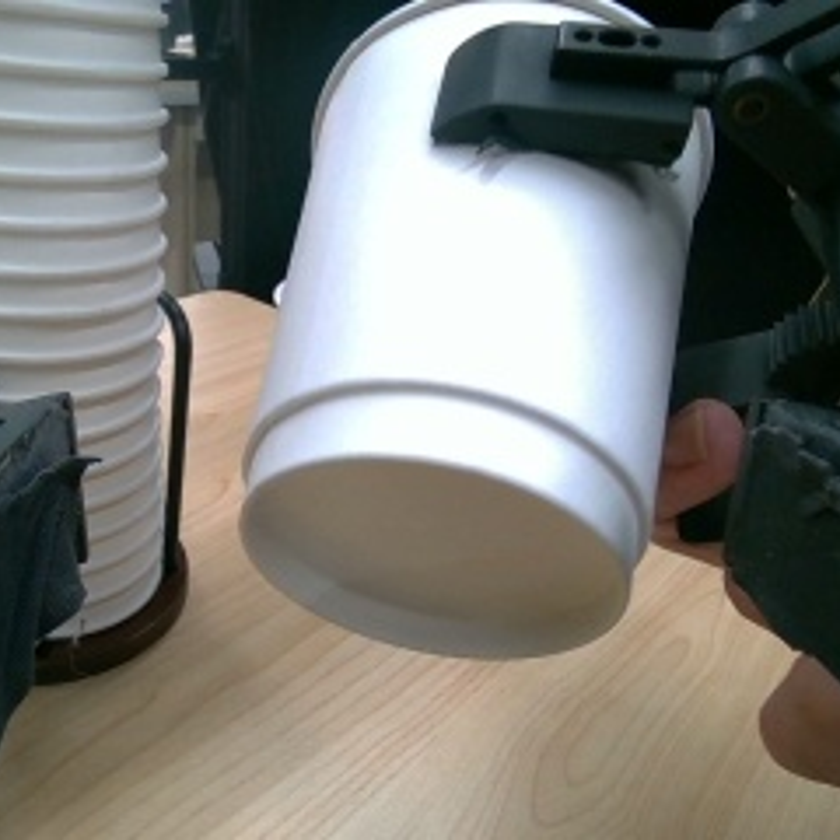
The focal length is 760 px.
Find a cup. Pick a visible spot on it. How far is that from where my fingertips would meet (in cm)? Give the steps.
Where the fingertips would meet: at (393, 470), depth ≈ 11.4 cm
Cup: at (449, 467), depth ≈ 9.4 cm
Forward = object depth - fingertip depth = 9.4 - 11.4 = -2.0 cm
Right of the fingertips ≈ 0.5 cm
Down from the fingertips ≈ -0.2 cm
Total distance = sqrt(forward^2 + right^2 + down^2) = sqrt((-2.0)^2 + 0.5^2 + (-0.2)^2) = 2.1 cm
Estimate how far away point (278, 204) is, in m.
1.525
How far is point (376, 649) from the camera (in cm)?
31.2
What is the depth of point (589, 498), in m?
0.098
